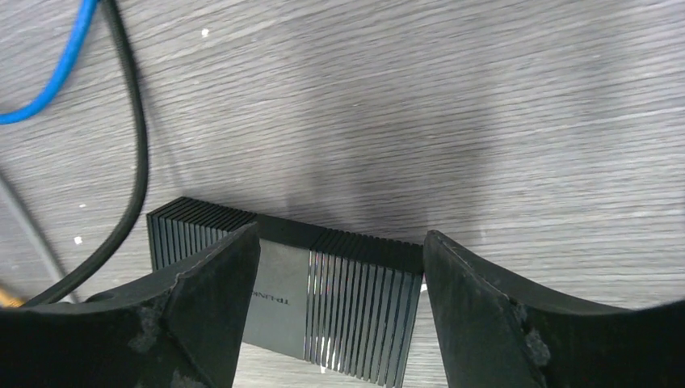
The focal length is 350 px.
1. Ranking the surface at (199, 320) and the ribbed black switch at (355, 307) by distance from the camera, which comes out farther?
The ribbed black switch at (355, 307) is the farther one.
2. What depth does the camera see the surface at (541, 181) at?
It's 14.6 cm away.
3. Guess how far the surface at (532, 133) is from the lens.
Estimated at 14.1 cm.
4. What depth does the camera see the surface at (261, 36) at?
Depth: 16.0 cm.
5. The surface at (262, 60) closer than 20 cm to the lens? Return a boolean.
true
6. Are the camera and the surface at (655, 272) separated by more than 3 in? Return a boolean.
true
